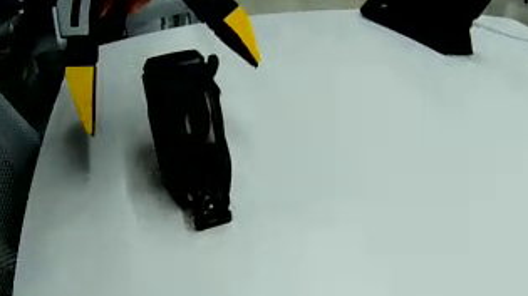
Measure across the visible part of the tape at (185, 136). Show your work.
True size ≈ 4.5 cm
Edges: (155, 144), (225, 136)
Apparent size = √((225 − 155)² + (144 − 136)²) = 70 px
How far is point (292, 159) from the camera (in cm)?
26.8
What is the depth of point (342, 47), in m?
0.455
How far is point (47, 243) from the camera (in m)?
0.206
